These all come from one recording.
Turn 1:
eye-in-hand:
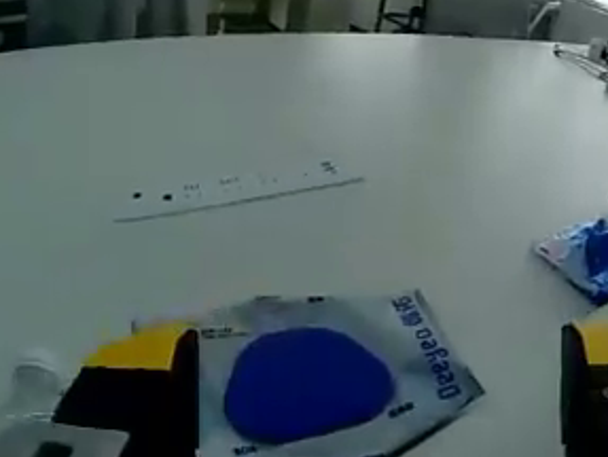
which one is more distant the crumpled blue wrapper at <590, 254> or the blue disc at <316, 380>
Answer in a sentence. The crumpled blue wrapper is more distant.
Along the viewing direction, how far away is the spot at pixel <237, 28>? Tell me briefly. Close to 385.2 centimeters.
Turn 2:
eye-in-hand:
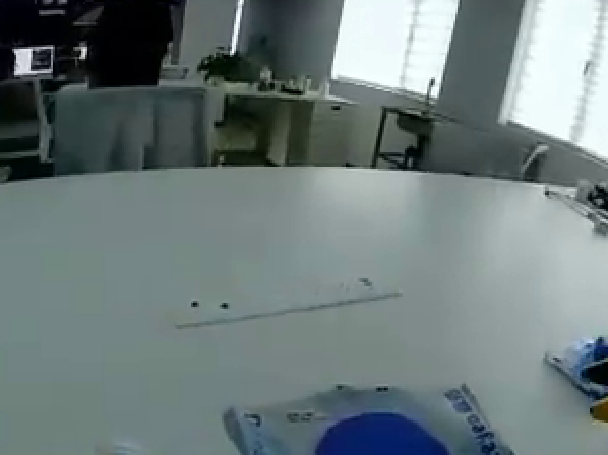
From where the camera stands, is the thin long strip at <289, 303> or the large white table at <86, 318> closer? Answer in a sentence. The large white table is closer to the camera.
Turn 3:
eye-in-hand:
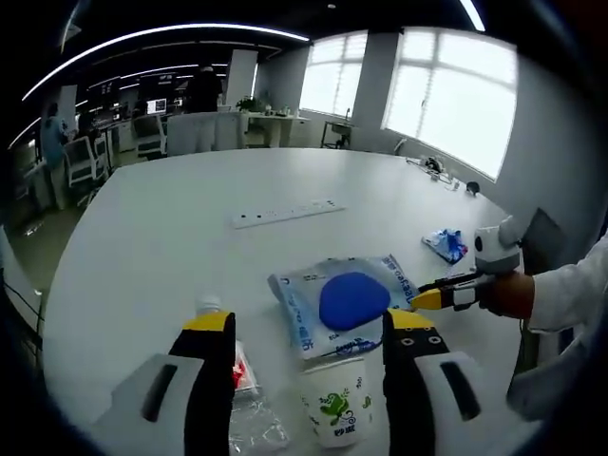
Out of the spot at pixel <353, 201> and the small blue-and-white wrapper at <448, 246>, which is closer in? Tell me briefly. Closer: the small blue-and-white wrapper at <448, 246>
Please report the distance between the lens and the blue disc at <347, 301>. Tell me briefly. About 24.0 centimeters from the camera.
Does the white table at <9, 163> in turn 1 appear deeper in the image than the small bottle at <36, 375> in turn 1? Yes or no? yes
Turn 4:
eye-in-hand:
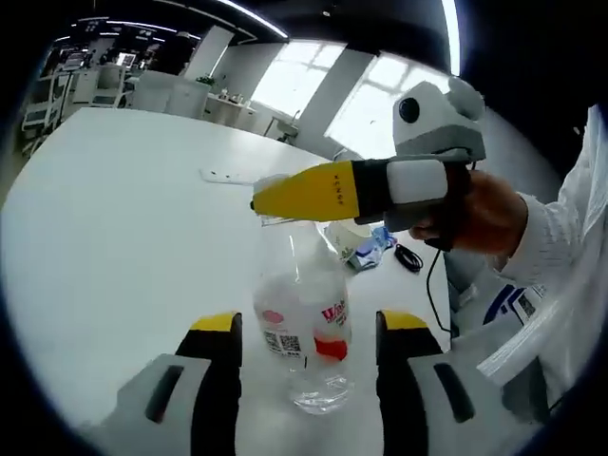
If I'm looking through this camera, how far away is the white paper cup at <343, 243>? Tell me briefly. Roughly 29.2 centimeters.
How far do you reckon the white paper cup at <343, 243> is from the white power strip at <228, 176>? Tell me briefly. 28.7 centimeters or so.
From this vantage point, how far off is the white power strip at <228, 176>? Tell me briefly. Close to 40.6 centimeters.
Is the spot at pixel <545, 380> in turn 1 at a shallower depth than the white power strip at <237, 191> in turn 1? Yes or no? yes
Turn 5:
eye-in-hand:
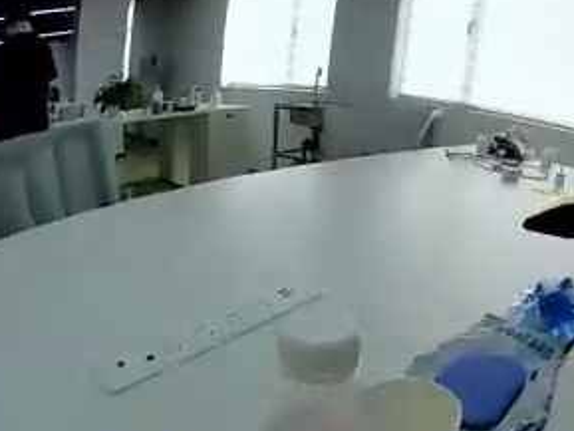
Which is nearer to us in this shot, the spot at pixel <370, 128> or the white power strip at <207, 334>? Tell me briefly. Closer: the white power strip at <207, 334>
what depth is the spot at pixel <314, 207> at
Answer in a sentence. Its depth is about 87.6 centimeters.
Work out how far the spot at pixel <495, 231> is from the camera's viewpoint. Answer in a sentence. It's about 74.5 centimeters away.
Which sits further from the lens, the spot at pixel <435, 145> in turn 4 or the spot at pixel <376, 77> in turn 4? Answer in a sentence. The spot at pixel <376, 77> in turn 4, it's more distant.
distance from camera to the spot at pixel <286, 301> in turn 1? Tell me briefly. Maybe 31.8 centimeters.
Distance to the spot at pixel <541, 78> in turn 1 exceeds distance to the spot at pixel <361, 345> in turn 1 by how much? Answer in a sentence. I'd say 66.8 centimeters.
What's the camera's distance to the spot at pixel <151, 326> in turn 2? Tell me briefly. 42.3 centimeters from the camera.
